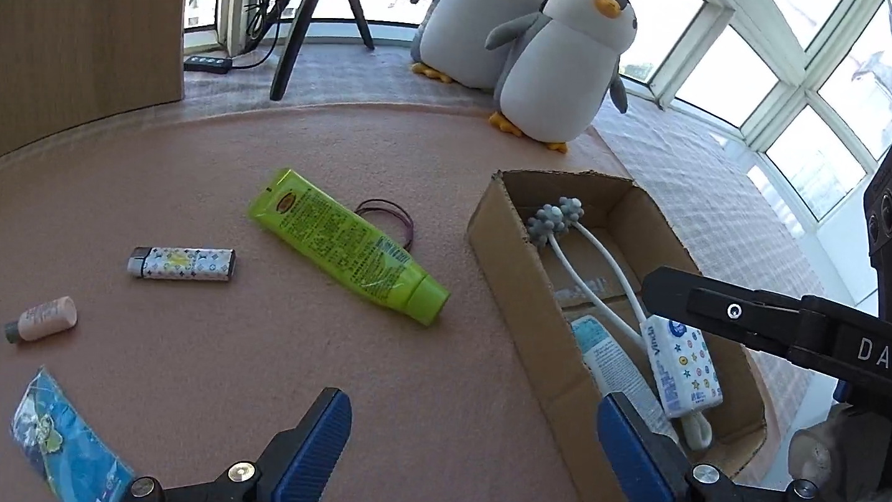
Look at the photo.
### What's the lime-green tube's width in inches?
1.7

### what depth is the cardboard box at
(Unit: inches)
9.1

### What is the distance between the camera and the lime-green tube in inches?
9.4

